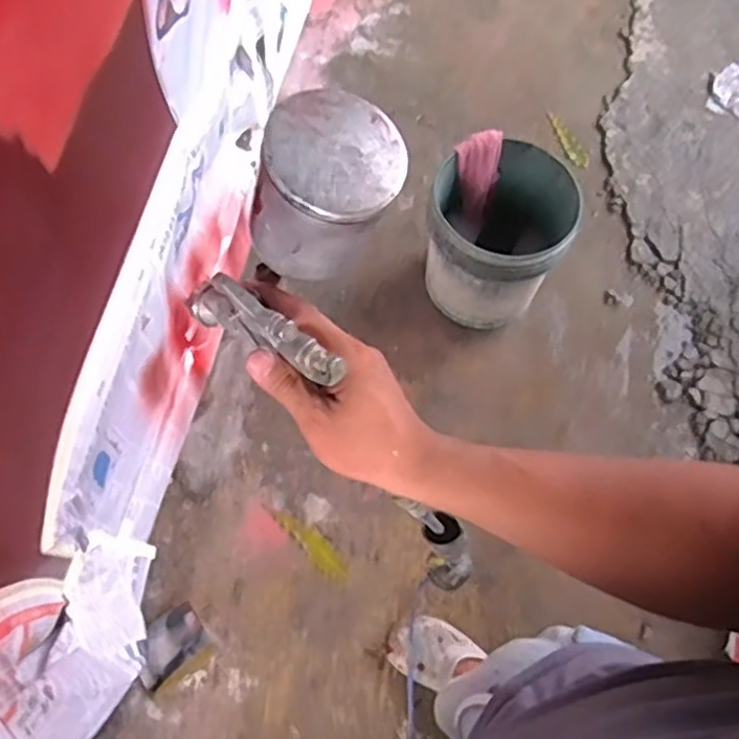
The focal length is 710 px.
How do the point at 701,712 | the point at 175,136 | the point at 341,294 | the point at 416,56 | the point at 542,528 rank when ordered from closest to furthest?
the point at 701,712, the point at 542,528, the point at 175,136, the point at 341,294, the point at 416,56

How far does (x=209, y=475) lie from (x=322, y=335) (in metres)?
1.164

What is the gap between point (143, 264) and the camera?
989mm

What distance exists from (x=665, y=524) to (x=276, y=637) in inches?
45.06

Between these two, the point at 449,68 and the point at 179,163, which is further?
the point at 449,68

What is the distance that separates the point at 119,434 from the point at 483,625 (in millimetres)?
805

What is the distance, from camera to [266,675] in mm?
1368

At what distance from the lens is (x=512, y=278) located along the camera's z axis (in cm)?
144.5

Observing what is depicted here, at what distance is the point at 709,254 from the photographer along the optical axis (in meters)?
1.850

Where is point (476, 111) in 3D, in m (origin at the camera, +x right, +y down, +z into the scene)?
(0.317, -0.762, 2.083)

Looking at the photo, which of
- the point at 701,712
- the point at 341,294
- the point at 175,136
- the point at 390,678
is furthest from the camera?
the point at 341,294

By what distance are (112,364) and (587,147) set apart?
157.0 cm

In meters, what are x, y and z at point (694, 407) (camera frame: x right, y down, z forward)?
(0.764, 0.090, 1.657)

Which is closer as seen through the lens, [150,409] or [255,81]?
[150,409]

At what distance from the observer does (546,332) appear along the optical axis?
1.712 m

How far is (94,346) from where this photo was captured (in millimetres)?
886

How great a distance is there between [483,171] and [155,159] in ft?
2.590

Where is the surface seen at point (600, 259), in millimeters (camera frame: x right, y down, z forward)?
(598, -286, 1828)

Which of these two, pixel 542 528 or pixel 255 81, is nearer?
pixel 542 528

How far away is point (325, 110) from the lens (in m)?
0.380

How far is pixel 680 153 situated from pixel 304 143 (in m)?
1.938

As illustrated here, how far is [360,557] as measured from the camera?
149.1 cm

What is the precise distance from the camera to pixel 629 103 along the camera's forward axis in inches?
82.02
